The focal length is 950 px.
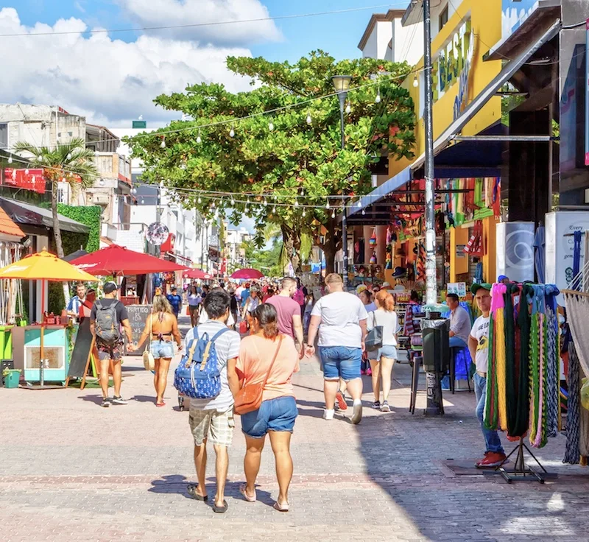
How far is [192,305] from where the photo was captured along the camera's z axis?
34.3 metres

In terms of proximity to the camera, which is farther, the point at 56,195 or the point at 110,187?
the point at 110,187

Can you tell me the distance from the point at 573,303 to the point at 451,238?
18.2m

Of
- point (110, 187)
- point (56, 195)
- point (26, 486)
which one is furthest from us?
point (110, 187)

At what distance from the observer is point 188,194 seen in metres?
30.6

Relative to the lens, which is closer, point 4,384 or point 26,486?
point 26,486

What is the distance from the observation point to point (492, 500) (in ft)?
25.0

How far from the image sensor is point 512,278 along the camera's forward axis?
13906mm

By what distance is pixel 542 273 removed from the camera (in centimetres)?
1356

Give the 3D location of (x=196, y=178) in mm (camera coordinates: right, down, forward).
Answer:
(-3088, -2925, 29953)

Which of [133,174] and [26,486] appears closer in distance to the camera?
[26,486]

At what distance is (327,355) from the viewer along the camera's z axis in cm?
1183

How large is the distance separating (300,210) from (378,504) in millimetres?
22804

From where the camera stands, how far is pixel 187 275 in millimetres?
52219

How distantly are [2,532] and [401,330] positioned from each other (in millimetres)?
13618

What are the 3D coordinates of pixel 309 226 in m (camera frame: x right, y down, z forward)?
(0.51, -1.50, 31.95)

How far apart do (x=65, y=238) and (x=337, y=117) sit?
30.5 feet

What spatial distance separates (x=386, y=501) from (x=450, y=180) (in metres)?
17.2

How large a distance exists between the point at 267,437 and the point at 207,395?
3.92 m

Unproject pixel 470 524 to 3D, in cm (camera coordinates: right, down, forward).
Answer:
(127, 183, 684)

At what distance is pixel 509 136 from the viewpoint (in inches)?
513

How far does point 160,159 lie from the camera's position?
3075cm

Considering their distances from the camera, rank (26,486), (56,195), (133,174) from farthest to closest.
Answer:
(133,174), (56,195), (26,486)
